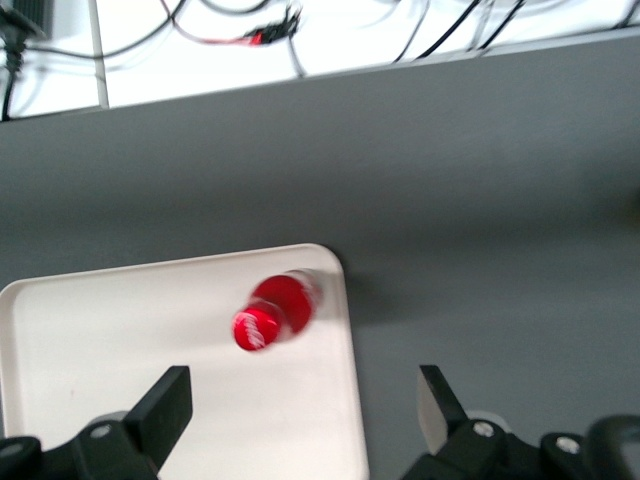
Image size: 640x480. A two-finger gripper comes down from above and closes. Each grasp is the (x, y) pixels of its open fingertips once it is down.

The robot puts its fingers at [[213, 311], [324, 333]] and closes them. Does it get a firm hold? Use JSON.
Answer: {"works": true}

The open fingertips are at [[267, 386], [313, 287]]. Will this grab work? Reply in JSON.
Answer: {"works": false, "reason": "slips"}

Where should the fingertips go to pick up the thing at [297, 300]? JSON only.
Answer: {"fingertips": [[218, 308], [322, 325]]}

